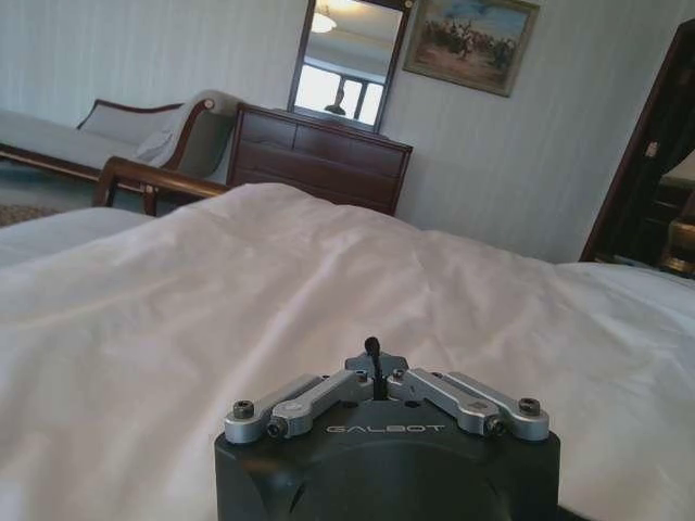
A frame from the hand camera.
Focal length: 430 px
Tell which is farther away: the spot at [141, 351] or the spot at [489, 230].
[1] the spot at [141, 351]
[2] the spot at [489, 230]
2
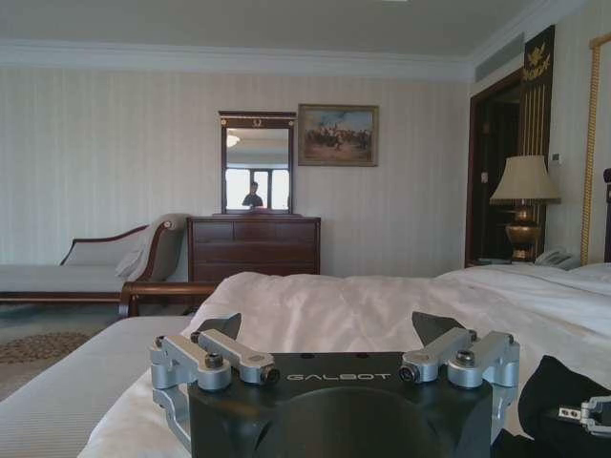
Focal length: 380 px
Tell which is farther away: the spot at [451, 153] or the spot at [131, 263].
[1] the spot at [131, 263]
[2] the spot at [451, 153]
2
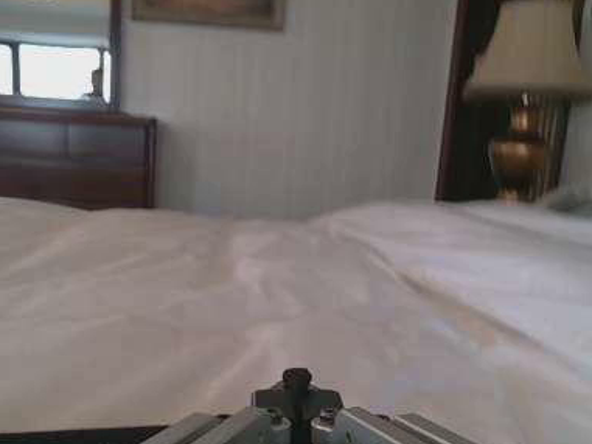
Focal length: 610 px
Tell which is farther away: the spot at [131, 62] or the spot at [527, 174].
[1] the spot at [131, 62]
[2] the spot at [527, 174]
1
